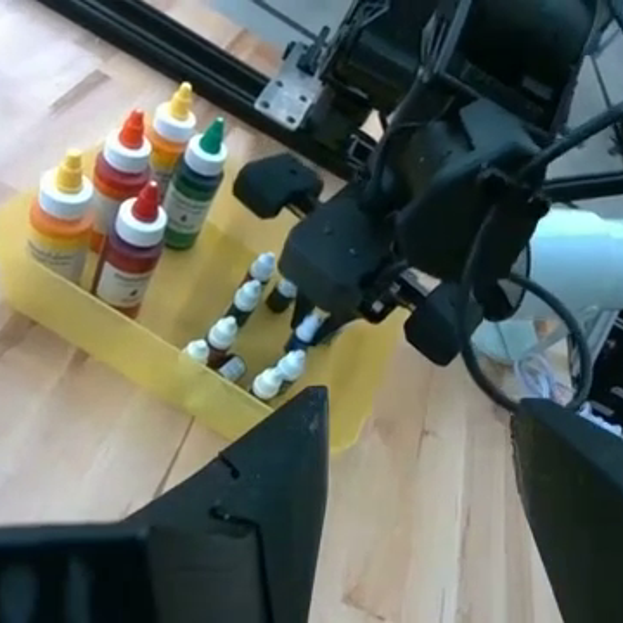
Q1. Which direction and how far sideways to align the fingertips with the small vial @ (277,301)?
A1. left by 9.3 cm

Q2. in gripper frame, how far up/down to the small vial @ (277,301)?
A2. down by 9.0 cm

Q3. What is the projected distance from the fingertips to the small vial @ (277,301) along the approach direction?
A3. 33.9 cm

